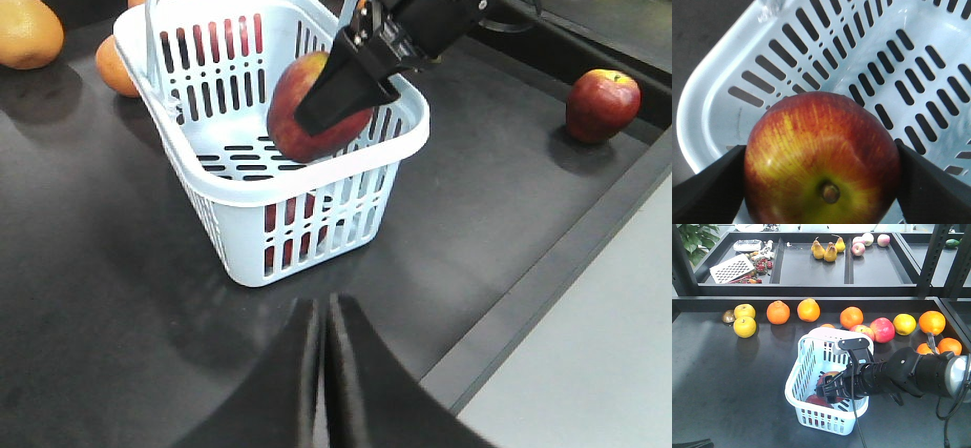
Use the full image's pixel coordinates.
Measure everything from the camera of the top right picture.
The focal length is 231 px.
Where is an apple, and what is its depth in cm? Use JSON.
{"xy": [821, 158], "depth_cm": 8.7}
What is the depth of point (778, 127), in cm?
9.3
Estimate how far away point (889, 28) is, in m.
0.267
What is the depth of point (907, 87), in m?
0.271
